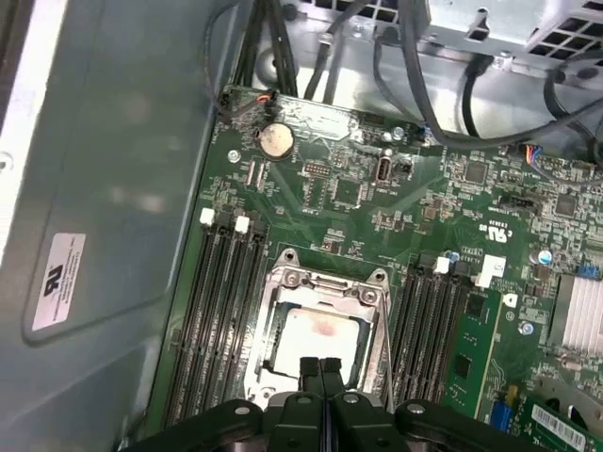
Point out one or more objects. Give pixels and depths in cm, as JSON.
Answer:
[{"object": "grey cpu cover", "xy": [325, 290], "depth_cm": 21.9}, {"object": "open case wall", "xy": [103, 187], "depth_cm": 12.9}]

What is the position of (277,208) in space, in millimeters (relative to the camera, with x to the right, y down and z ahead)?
(-13, -13, 227)

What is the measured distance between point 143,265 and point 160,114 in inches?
2.78

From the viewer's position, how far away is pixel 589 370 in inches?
8.72

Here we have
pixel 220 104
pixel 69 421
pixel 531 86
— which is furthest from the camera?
pixel 531 86

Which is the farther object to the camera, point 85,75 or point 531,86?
point 531,86

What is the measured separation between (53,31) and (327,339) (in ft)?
0.609

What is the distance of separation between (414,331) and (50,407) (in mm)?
180

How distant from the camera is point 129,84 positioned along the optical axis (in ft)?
0.415

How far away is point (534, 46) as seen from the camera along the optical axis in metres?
0.227

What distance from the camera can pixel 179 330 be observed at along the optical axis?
22.4 centimetres

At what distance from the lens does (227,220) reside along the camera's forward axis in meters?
0.209

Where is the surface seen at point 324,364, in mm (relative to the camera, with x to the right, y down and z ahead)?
(10, 54, 149)

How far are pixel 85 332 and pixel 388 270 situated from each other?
0.160 meters

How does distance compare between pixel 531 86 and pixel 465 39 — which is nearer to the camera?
pixel 465 39

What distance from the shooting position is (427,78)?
0.798 feet

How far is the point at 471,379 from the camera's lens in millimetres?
196

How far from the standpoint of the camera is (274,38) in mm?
239
